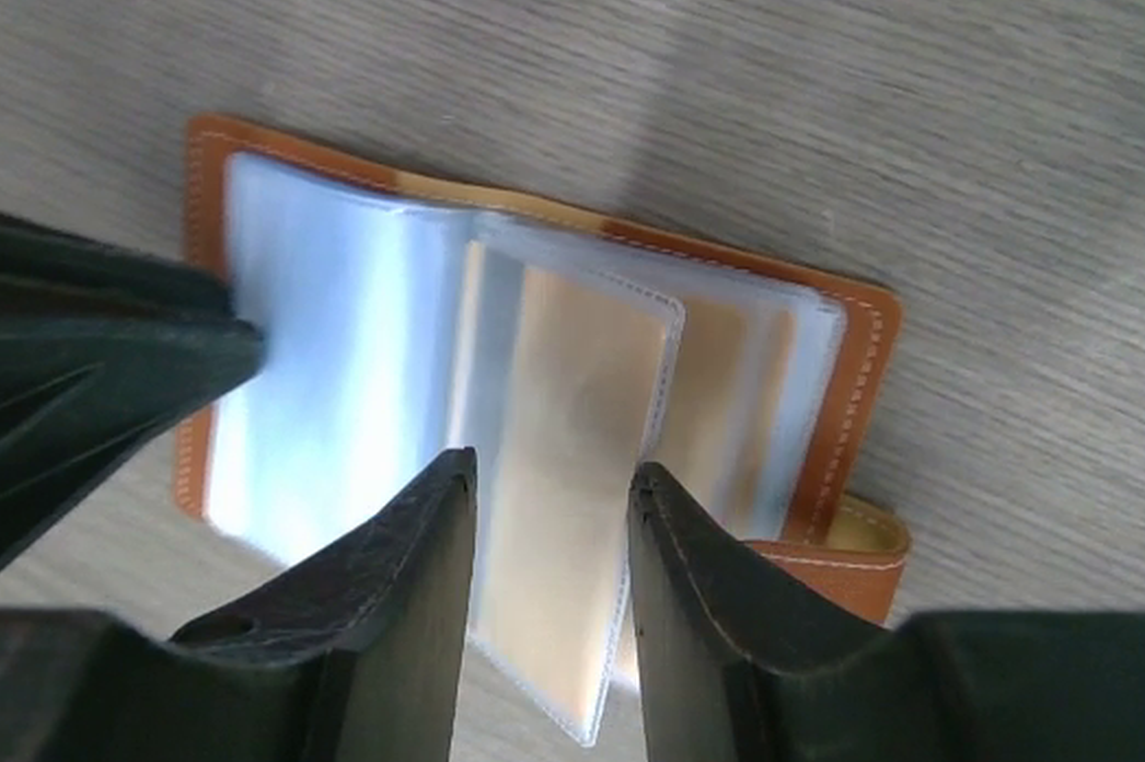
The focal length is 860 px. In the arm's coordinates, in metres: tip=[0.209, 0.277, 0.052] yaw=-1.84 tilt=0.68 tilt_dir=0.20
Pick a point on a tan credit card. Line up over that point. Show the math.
Tan credit card: pixel (572, 419)
Spot straight below the gripper: (570, 454)
Error right in the picture ≈ 0.000 m
Error up in the picture ≈ 0.006 m
Picture right, in the arm's axes = (cos(yaw), sin(yaw)) = (cos(-1.84), sin(-1.84)) = (-0.266, -0.964)
Picture up, in the arm's axes = (-sin(yaw), cos(yaw)) = (0.964, -0.266)
Move = error right · picture right + error up · picture up = 0.000 · (-0.266, -0.964) + 0.006 · (0.964, -0.266) = (0.006, -0.002) m
New position = tip + move = (0.209, 0.277) + (0.006, -0.002) = (0.215, 0.275) m
Distance to move = √(0.006² + (-0.002)²) = 0.006 m
Lined up before moving (within 0.02 m)? 0.006 < 0.02, so yes
